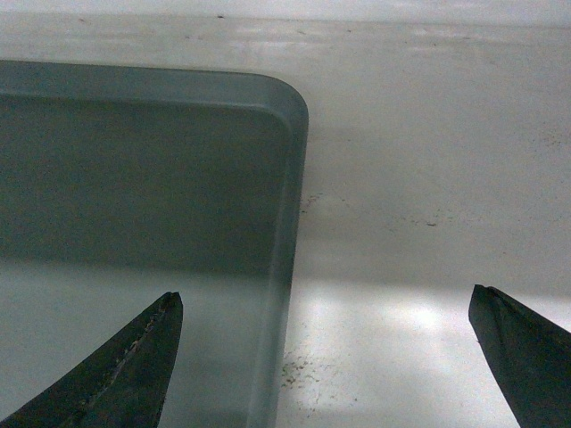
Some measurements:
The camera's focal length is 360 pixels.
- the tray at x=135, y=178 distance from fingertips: 0.124 m
